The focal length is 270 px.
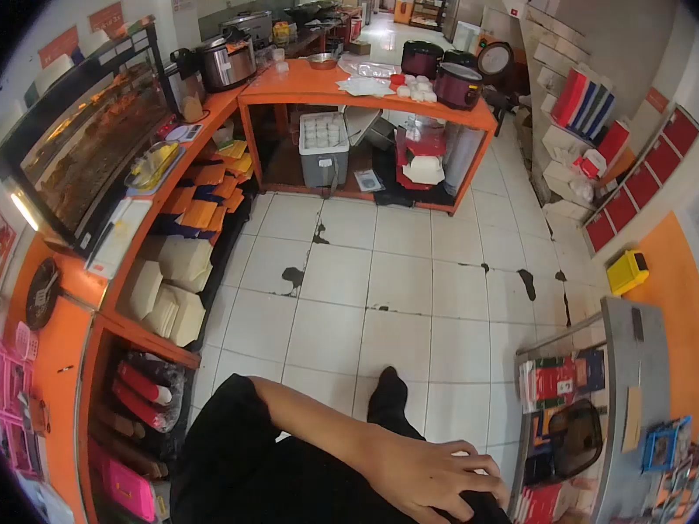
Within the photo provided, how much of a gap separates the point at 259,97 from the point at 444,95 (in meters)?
1.043

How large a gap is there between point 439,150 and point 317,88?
91.3 centimetres

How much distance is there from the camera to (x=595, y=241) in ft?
6.146

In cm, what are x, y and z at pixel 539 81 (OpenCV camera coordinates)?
(207.3, -203.3, 188.3)

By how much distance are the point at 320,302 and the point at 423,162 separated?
114.9cm

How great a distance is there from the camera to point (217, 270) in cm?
155.2

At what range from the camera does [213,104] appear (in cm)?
119.7

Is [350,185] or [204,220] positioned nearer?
[204,220]

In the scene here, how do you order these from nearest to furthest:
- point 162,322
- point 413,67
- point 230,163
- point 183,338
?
point 162,322 < point 183,338 < point 413,67 < point 230,163

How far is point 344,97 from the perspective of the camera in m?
1.257

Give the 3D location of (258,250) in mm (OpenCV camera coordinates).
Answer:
(-627, -79, 1765)

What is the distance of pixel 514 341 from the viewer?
1.472 m

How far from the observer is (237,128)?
1.475 metres

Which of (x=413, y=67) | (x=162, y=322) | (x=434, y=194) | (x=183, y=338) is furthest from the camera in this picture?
(x=434, y=194)

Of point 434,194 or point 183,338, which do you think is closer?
point 183,338

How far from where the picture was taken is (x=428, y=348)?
1.445 m

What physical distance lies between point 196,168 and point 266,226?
0.684 m

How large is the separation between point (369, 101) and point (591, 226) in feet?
8.483

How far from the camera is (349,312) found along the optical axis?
5.128ft

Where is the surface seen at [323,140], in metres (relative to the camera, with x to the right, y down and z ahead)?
(-0.204, -0.908, 1.847)

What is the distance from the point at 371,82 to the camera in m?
1.290

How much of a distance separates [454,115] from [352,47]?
384.3cm
